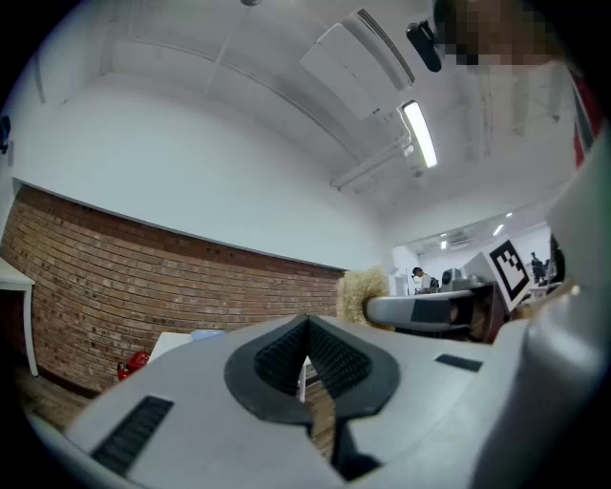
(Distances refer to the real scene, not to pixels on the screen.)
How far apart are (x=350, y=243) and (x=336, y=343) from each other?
7.547ft

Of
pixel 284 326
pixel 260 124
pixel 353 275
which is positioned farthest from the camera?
pixel 260 124

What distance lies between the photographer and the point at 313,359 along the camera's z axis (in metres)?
0.094

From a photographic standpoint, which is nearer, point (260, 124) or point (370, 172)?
point (260, 124)

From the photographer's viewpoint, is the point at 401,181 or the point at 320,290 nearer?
the point at 320,290

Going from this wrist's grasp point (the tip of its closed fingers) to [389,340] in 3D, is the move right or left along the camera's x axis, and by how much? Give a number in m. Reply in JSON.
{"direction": "right", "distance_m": 0.036}

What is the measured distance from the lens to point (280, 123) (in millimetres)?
1637

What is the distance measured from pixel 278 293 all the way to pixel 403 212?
3.348 metres

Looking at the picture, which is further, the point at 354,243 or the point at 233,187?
the point at 354,243

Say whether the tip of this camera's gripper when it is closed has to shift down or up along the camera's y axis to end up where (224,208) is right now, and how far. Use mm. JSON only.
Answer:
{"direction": "up", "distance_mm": 352}

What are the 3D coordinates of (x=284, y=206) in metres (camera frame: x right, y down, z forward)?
(-0.224, -0.410, 1.522)

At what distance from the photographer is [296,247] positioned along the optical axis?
1498 millimetres

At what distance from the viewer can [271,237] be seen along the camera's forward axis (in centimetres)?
133.3

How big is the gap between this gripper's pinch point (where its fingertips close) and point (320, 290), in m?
1.753

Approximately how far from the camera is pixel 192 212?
0.911 m

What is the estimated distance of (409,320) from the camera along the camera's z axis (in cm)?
9.2

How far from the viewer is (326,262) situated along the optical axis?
1753 millimetres

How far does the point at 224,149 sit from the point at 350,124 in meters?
1.791

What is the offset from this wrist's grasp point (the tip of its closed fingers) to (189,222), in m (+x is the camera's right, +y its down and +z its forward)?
(-0.848, -0.219, 0.776)

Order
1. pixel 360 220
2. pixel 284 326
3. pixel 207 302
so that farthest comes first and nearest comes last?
pixel 360 220, pixel 207 302, pixel 284 326

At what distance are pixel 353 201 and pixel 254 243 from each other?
221.6cm

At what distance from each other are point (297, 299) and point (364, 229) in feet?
6.443

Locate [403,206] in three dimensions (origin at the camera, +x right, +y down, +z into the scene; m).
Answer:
(2.393, -0.921, 3.054)

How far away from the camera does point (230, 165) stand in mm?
1192

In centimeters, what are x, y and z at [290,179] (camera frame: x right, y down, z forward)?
(-17.4, -81.3, 169.1)

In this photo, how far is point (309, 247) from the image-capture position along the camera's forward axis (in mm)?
1627

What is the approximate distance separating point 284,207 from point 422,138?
7.393ft
